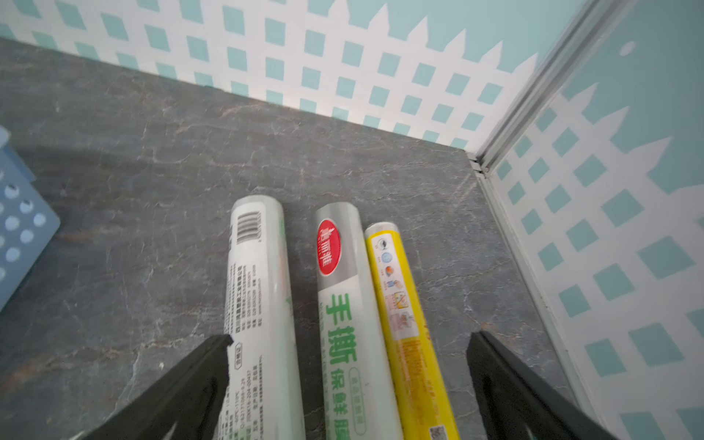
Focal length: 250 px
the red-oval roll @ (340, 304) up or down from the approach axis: Down.
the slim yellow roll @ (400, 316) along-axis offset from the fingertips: 8.3 cm.
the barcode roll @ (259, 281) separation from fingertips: 11.1 cm.
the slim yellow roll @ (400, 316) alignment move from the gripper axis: 4.2 cm to the right, 7.1 cm down.
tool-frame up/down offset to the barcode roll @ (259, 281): 3.7 cm down.
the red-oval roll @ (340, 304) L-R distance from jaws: 0.6 cm to the left.
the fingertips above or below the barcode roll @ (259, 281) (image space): Below.
